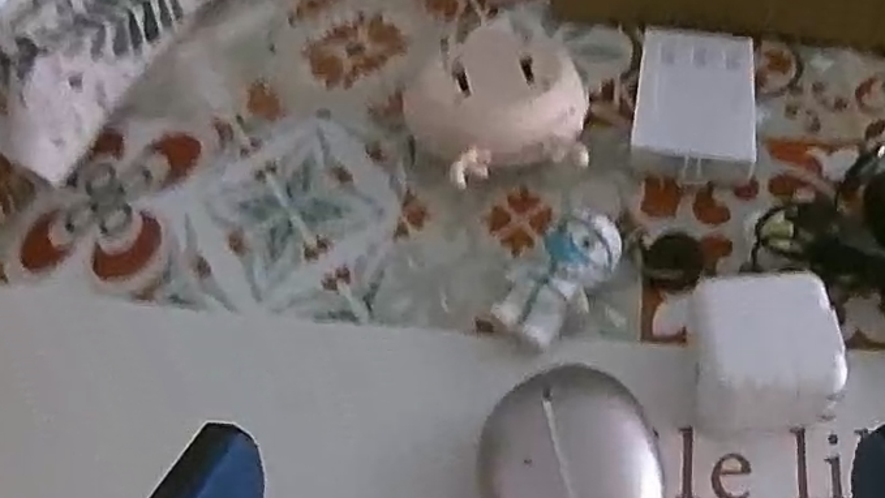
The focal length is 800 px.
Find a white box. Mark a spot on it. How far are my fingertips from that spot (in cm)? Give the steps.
Where the fingertips would meet: at (555, 422), depth ≈ 13.1 cm
White box: at (772, 360), depth ≈ 22.6 cm
Forward = object depth - fingertip depth = 22.6 - 13.1 = 9.5 cm
Right of the fingertips ≈ 6.3 cm
Down from the fingertips ≈ 0.8 cm
Distance = √(forward² + right² + down²) = √(9.5² + 6.3² + 0.8²) = 11.4 cm
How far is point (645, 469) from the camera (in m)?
0.213
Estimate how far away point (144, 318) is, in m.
0.277
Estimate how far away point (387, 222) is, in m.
0.303
